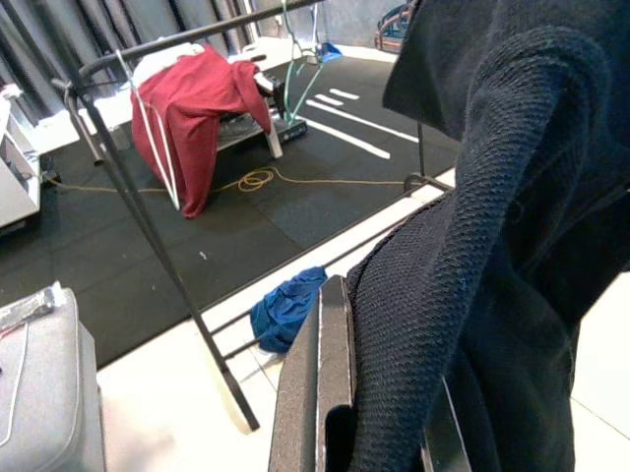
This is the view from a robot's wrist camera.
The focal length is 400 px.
Prompt: Identify the one closer to the camera: pixel (x=94, y=138) or pixel (x=342, y=302).
Response: pixel (x=342, y=302)

Prompt: From the camera, how far is the blue cloth at pixel (x=286, y=313)? I need it in mm. Roughly is fine.
Response: 1112

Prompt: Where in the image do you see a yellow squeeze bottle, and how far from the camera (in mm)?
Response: no yellow squeeze bottle in this image

